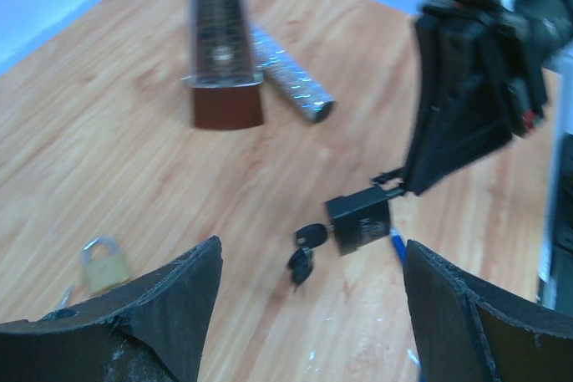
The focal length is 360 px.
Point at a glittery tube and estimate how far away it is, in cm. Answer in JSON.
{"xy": [283, 71], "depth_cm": 47.7}
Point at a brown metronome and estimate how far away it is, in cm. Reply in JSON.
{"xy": [224, 81], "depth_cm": 40.7}
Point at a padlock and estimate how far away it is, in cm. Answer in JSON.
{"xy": [106, 271], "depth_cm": 34.7}
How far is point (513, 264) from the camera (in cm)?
42.7
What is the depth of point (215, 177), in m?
0.42
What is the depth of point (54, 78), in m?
0.46
